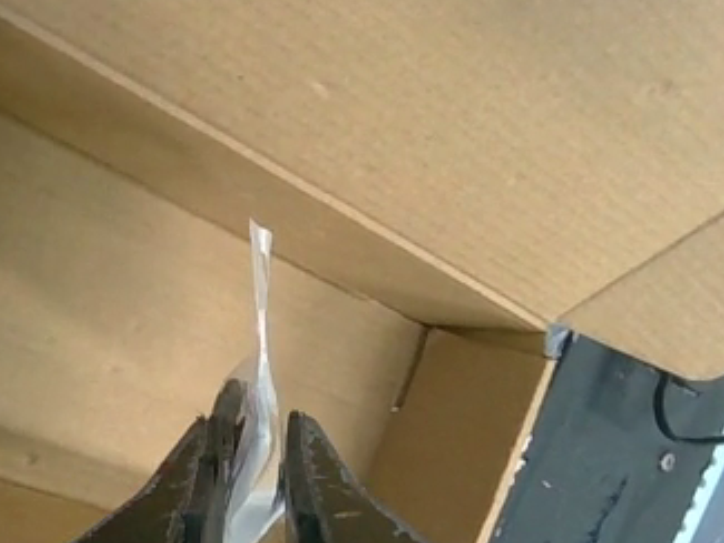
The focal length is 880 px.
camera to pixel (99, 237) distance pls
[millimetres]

223 millimetres

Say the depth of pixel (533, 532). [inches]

13.5 inches

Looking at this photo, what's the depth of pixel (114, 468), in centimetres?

23.3 centimetres

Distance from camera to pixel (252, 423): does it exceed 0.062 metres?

Yes

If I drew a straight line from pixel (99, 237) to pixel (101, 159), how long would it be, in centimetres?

2.0 centimetres

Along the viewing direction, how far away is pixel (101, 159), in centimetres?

21.8 centimetres

